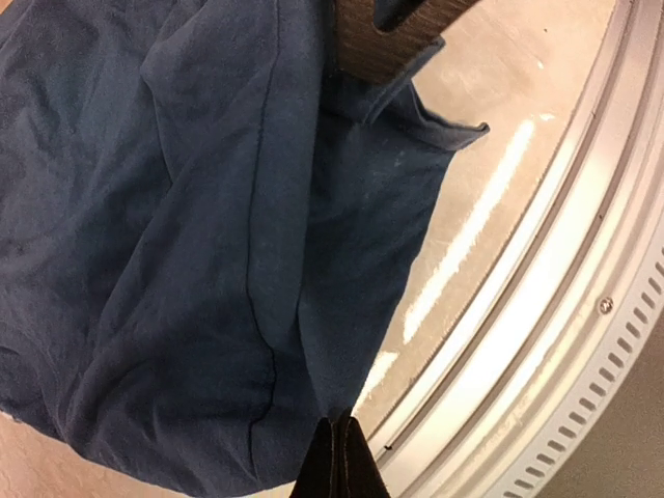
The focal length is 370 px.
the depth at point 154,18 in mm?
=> approximately 174 mm
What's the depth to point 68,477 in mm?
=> approximately 202 mm
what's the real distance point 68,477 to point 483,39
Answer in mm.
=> approximately 428 mm
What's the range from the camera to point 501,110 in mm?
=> approximately 173 mm
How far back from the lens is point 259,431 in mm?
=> approximately 172 mm
